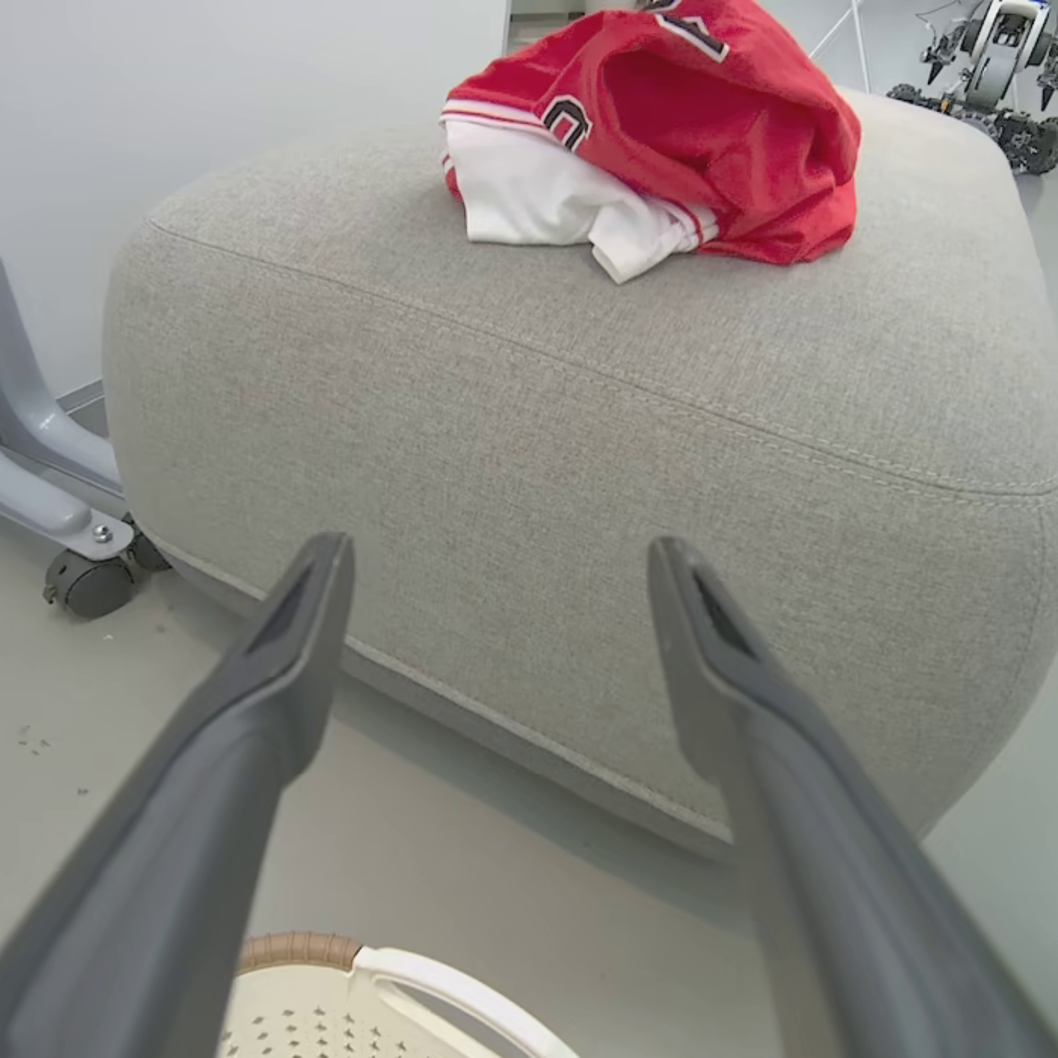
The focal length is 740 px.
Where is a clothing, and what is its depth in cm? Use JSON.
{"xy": [668, 95], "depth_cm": 31.6}
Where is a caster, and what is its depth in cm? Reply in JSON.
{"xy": [91, 587], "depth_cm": 58.0}
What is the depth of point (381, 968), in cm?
28.2
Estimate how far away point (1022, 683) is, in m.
0.314
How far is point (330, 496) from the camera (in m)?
0.395
